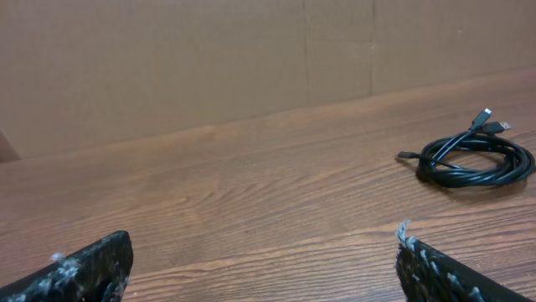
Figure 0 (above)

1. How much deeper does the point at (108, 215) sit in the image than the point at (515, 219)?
108 millimetres
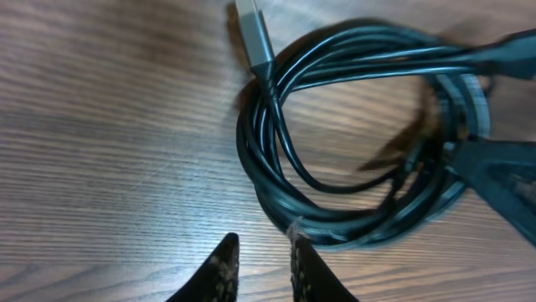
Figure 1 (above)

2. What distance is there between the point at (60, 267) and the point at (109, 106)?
105 millimetres
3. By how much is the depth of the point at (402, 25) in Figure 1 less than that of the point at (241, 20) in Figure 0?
370 millimetres
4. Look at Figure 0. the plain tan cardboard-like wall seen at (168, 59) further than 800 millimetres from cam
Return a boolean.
false
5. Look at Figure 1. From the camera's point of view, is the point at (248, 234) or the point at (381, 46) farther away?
the point at (248, 234)
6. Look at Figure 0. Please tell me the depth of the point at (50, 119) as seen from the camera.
546 millimetres
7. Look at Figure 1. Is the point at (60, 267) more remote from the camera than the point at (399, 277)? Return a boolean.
false
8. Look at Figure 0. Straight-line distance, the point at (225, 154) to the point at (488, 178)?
375 millimetres
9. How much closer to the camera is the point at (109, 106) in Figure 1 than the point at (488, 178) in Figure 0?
172 millimetres
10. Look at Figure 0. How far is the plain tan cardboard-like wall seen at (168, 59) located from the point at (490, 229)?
557 millimetres
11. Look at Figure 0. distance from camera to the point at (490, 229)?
278 millimetres
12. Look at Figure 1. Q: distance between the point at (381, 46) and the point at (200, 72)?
93 millimetres
